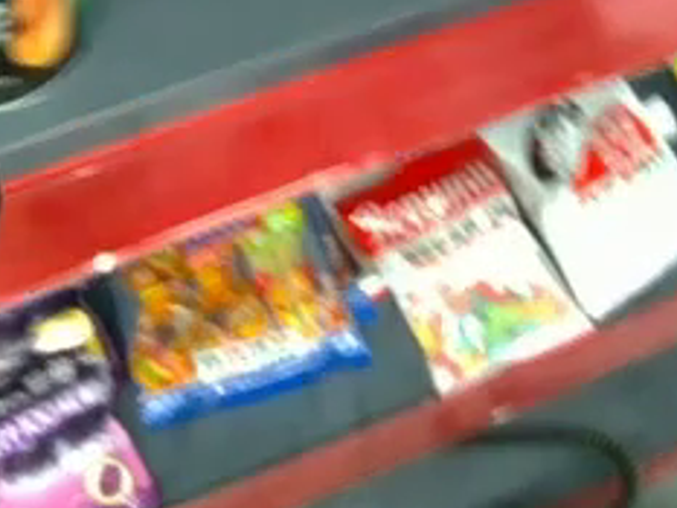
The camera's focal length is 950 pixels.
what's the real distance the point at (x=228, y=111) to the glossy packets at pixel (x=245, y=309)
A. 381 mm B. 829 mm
A

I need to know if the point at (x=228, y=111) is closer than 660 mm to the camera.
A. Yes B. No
A

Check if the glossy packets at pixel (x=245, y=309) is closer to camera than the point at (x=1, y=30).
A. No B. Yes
A

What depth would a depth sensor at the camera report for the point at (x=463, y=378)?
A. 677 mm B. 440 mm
A

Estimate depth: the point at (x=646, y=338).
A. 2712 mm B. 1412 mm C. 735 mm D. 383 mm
C

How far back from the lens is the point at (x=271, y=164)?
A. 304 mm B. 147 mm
A

